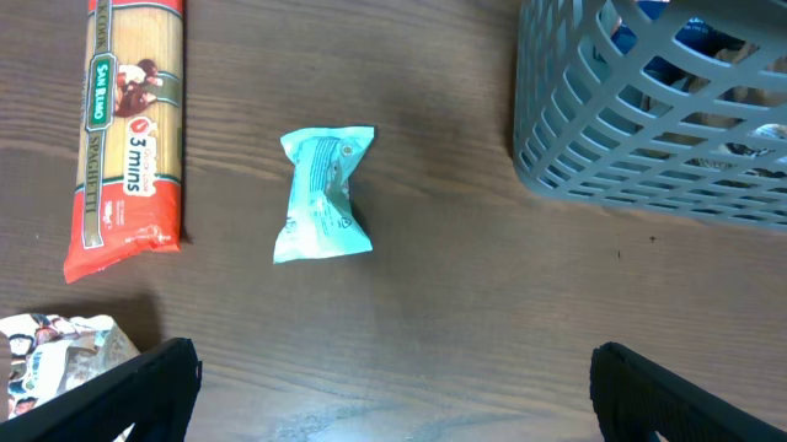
With a barrier placed midway between the teal packet located at <321, 233> and the white printed packet located at <71, 349>, which side of it in the image, left or right, would the arm reach to grab the teal packet located at <321, 233>?
Options: right | left
right
Tap the teal packet located at <321, 233> on its side nearest the white printed packet located at <71, 349>. Does it scoot right or left as the camera sees it?
Options: right | left
right
